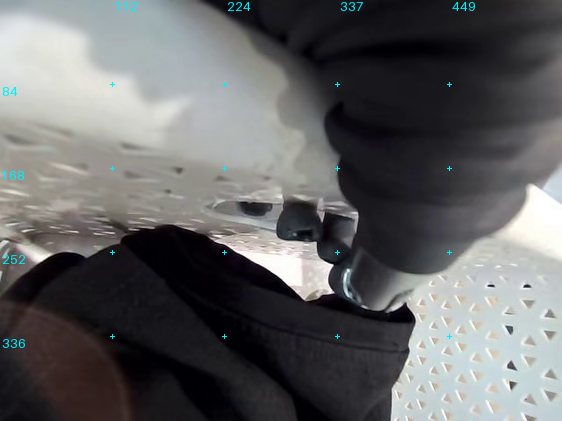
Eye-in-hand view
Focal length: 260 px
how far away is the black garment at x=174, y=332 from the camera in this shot Close to 3.1 inches.
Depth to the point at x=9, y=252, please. Estimated at 6.7 inches.
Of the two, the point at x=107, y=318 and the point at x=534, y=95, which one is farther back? Farther: the point at x=107, y=318
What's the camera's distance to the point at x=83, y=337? Roughly 2.8 inches.
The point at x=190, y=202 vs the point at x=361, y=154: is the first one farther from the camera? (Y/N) Y
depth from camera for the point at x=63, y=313 It's about 2.9 inches away.
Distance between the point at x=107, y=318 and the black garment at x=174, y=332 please Close to 0.7 inches.
